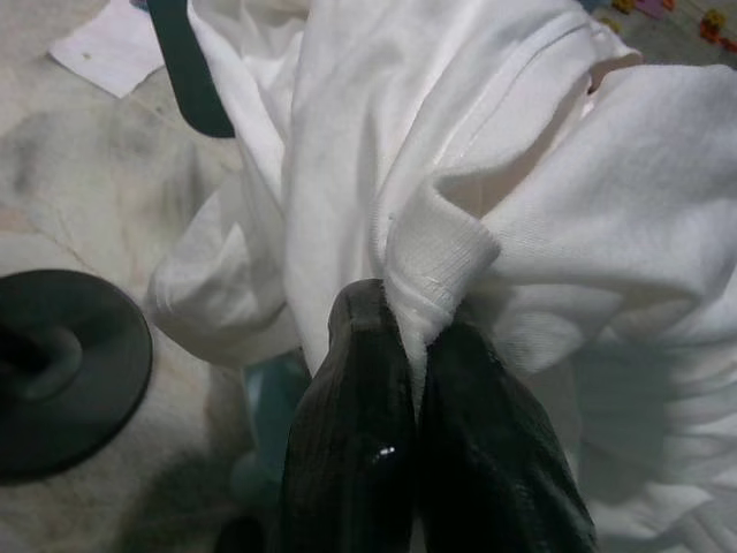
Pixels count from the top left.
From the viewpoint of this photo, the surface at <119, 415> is 67 cm away.
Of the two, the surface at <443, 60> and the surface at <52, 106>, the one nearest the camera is the surface at <443, 60>.
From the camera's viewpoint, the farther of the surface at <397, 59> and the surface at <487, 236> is the surface at <397, 59>.
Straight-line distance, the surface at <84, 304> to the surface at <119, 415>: 19 cm.
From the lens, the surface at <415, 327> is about 7 cm away.
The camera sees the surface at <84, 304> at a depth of 73 cm.
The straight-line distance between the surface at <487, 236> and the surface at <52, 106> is 104 cm.
